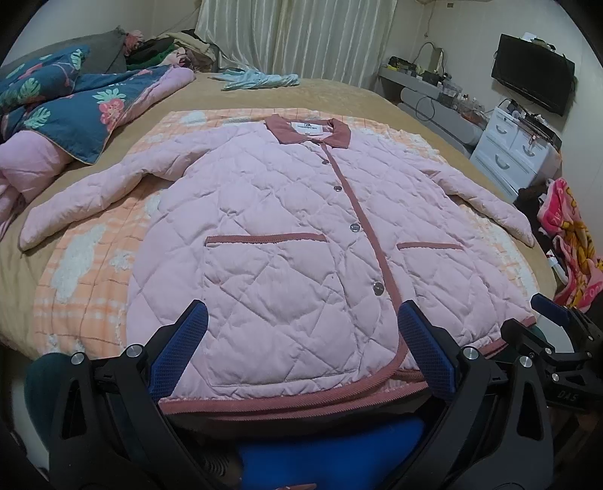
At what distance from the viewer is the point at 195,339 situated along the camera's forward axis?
0.093 metres

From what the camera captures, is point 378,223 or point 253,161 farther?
point 253,161

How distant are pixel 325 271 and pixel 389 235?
0.125m

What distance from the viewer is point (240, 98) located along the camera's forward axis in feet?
2.753

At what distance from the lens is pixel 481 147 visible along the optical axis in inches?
47.01

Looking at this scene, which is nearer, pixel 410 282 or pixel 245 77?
pixel 410 282

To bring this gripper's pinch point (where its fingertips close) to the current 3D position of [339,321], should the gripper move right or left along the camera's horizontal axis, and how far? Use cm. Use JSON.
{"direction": "right", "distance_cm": 3.8}

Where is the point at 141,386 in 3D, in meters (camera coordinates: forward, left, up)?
(0.046, 0.047, -0.043)

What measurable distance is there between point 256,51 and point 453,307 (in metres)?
2.902

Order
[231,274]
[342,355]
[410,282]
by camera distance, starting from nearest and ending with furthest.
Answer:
1. [342,355]
2. [231,274]
3. [410,282]

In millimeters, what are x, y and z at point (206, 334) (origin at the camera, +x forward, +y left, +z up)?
(193, 89, -89)

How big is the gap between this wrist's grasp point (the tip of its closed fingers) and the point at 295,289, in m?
0.099

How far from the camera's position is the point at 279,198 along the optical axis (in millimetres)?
334

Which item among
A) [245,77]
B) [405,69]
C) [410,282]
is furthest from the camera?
[405,69]

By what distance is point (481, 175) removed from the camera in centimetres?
68.7

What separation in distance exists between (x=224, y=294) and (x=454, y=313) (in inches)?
10.50

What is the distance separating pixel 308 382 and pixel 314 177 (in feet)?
1.071

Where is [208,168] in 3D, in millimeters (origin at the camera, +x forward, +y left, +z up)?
(366, 160, 124)

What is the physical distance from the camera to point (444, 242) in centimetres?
32.6

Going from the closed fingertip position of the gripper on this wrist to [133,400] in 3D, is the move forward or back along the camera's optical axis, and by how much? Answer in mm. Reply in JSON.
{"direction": "back", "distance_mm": 91}

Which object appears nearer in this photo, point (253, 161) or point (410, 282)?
point (410, 282)

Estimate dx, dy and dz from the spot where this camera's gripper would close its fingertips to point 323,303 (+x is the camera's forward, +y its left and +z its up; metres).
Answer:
(0.095, -0.022, -0.028)

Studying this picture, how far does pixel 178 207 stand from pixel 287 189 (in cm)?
16.7

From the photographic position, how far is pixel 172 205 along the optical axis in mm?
279

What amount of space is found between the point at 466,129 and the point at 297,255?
71.57 inches

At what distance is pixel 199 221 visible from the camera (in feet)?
0.883

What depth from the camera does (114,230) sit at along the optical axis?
10.76 inches
